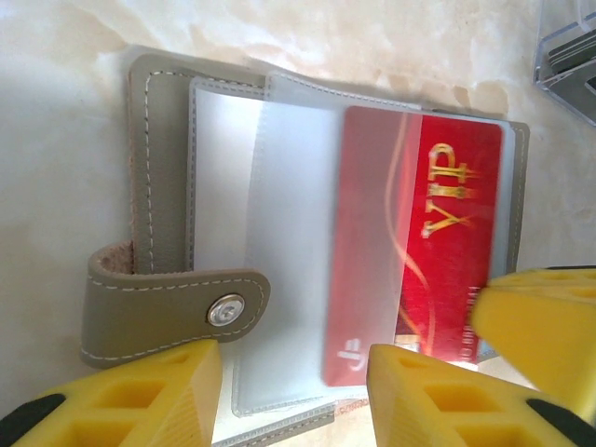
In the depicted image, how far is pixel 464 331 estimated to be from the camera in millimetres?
120

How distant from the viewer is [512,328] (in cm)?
11.0

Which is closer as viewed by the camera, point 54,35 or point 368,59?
point 54,35

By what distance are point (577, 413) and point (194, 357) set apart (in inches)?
3.93

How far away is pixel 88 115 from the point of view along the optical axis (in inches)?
3.19

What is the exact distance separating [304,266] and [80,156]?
61mm

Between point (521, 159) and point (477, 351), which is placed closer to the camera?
point (477, 351)

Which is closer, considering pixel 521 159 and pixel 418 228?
pixel 418 228

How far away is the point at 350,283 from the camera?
0.108 metres

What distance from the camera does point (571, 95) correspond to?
18.4 cm

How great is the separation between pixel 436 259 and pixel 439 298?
0.042ft

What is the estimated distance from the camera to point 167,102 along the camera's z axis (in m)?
0.087

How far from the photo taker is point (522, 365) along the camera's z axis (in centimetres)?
10.7

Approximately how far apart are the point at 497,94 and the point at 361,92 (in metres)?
0.081

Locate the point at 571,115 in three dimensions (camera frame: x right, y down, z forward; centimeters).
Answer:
(15.3, -6.1, 19.8)

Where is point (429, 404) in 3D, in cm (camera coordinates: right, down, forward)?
(2.4, 3.1, 6.3)

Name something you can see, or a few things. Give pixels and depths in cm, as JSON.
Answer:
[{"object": "red card", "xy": [419, 234], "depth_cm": 11.2}, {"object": "card holder", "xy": [163, 186], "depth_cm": 8.6}]

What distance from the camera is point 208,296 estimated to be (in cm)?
8.1
